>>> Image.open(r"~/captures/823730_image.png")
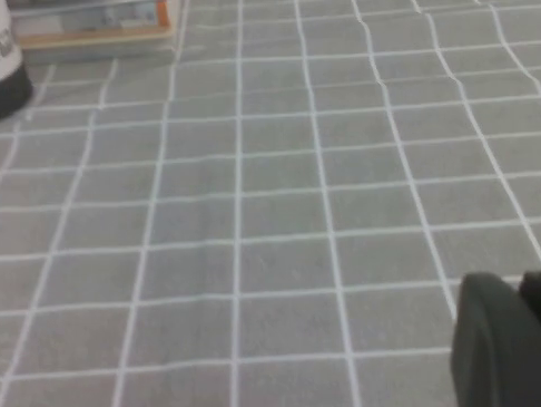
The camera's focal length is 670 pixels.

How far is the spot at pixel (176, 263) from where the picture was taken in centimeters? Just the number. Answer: 33.4
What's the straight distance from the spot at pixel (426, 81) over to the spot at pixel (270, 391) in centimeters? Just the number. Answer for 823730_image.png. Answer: 26.8
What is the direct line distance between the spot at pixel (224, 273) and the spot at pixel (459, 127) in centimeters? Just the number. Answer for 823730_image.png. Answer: 18.0
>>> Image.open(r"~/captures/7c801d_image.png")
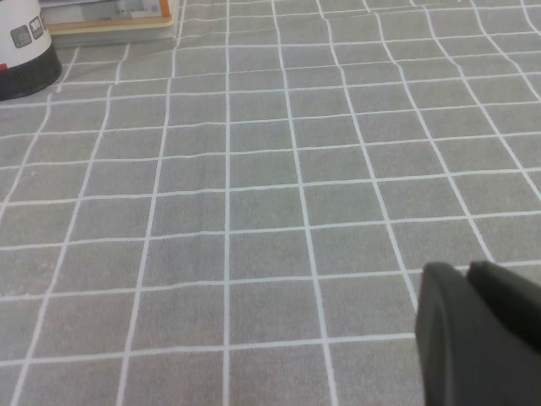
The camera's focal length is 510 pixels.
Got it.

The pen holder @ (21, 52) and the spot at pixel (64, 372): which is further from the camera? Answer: pen holder @ (21, 52)
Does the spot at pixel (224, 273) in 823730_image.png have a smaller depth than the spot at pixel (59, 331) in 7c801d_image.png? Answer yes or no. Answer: No.
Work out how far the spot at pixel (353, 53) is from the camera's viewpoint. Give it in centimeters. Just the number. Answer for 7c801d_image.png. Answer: 46.0
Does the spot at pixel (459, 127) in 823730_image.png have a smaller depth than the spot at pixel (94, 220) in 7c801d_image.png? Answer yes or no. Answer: No.
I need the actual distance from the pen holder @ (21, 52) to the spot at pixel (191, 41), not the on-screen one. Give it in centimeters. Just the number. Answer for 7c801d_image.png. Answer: 15.3
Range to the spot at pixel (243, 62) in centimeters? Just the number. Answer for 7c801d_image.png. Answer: 46.0
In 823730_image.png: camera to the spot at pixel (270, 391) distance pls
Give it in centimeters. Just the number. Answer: 27.2
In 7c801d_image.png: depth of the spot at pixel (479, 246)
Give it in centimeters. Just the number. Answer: 28.7
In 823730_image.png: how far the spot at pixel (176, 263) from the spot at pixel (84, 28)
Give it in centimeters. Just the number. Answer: 25.7
